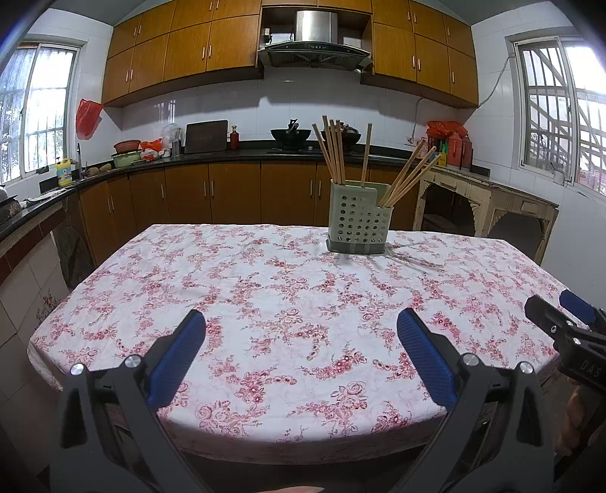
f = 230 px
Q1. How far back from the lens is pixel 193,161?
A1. ~1.46 m

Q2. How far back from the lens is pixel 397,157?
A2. ~2.02 m

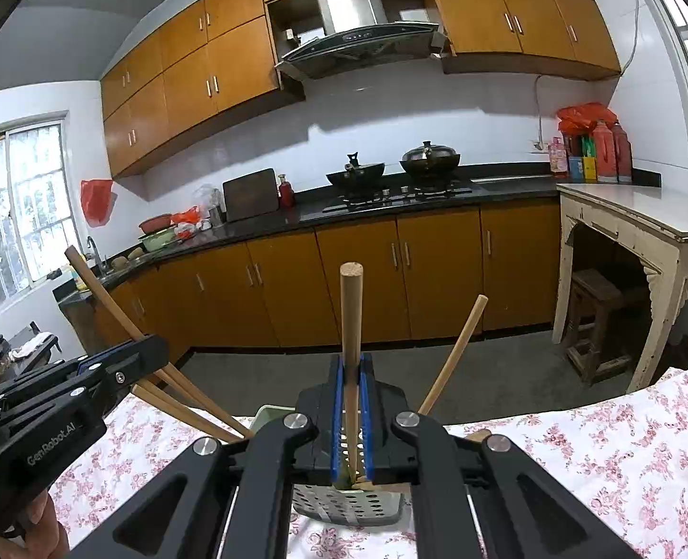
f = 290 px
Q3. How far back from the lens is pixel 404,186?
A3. ~1.46 m

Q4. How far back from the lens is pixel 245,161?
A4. ~1.87 m

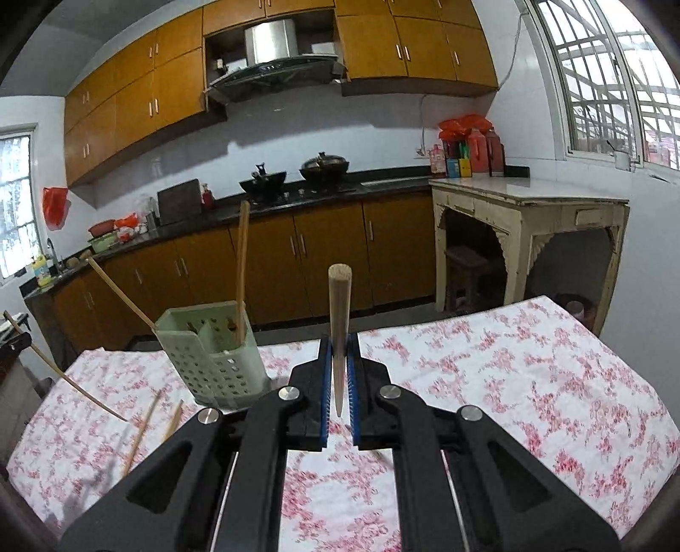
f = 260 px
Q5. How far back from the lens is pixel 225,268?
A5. ~1.46 m

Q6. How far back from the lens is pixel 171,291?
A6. ~1.49 m

